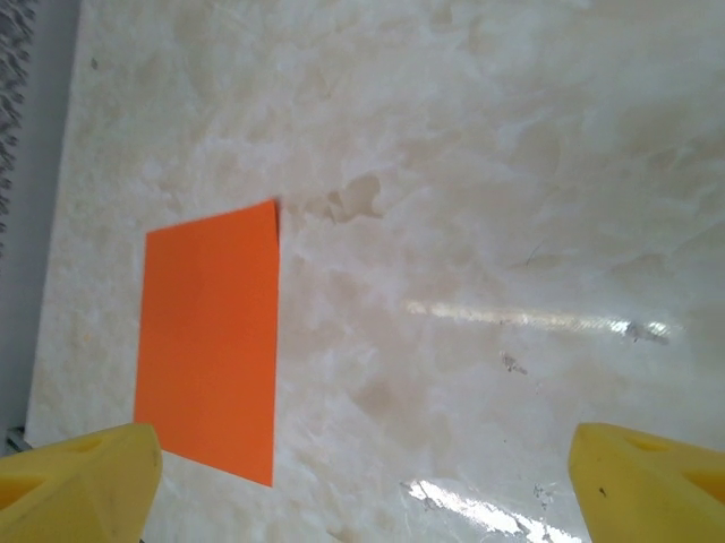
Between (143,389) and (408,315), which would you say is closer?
(408,315)

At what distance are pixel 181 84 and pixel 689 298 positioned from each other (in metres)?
0.41

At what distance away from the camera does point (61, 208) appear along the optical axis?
55.2cm

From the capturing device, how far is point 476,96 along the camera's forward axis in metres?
0.22

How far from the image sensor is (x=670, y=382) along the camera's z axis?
0.533ft

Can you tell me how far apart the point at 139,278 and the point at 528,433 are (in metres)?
0.36

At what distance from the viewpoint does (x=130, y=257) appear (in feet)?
1.40

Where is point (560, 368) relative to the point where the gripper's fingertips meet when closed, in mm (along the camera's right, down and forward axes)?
(82, 3, 93)

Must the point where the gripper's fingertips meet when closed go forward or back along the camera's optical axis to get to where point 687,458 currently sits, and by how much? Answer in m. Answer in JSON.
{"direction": "back", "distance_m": 0.021}

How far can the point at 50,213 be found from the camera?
59.5cm

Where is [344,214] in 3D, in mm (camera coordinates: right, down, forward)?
(-11, -37, 267)

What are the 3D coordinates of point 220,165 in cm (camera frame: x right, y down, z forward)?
(-11.3, -8.7, 35.1)

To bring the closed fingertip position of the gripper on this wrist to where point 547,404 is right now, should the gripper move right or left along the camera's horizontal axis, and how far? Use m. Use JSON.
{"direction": "right", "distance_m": 0.077}

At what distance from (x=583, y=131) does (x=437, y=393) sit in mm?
136

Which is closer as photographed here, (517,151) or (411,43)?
(517,151)

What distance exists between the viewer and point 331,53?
28.8cm

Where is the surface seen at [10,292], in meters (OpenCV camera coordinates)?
(-0.459, 0.021, 0.574)

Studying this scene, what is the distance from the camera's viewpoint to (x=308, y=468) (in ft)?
0.86

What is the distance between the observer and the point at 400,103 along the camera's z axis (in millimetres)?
250

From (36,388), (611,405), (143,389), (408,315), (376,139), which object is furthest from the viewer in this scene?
(36,388)

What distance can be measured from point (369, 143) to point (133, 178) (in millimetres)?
295

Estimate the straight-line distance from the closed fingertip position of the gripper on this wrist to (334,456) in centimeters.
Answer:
17.4

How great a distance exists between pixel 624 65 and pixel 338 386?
8.19 inches

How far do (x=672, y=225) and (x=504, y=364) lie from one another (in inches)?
3.40

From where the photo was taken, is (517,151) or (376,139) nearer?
(517,151)

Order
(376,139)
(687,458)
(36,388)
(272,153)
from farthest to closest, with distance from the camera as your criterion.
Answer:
1. (36,388)
2. (272,153)
3. (376,139)
4. (687,458)

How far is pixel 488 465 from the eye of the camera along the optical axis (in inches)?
7.86
